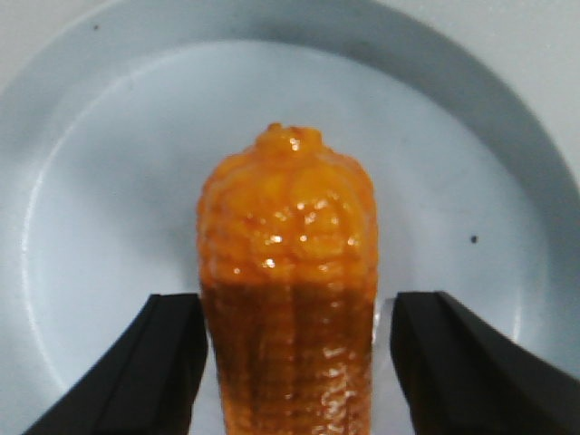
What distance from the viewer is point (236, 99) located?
12.9cm

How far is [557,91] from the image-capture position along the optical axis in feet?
0.385

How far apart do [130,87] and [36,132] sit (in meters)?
0.034

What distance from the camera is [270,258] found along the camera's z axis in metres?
0.093

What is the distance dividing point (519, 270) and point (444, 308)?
4.3cm

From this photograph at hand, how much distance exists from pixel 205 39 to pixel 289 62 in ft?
0.080

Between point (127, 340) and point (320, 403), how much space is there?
46 mm

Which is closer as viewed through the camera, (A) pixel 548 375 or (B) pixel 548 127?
(A) pixel 548 375

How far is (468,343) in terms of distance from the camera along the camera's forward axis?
88mm

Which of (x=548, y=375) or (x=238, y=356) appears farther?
(x=238, y=356)

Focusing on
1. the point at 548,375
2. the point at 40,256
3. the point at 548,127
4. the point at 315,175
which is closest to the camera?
the point at 548,375

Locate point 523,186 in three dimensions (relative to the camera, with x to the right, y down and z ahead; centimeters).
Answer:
(6.5, -0.6, 12.3)

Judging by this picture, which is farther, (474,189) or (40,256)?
(40,256)

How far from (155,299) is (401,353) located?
59mm

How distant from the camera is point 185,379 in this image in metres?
0.094

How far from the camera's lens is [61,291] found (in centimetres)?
15.1

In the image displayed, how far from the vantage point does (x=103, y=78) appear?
0.132 m

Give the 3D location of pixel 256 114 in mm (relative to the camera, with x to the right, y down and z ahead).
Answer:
(-9, -27, 129)

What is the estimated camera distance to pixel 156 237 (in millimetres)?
142

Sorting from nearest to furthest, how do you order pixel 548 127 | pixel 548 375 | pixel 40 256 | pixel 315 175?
pixel 548 375
pixel 315 175
pixel 548 127
pixel 40 256

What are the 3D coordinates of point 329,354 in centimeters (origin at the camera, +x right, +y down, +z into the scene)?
(1.0, 3.3, 10.0)

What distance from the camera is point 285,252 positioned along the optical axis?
0.093 m

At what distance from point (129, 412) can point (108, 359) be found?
0.053 feet
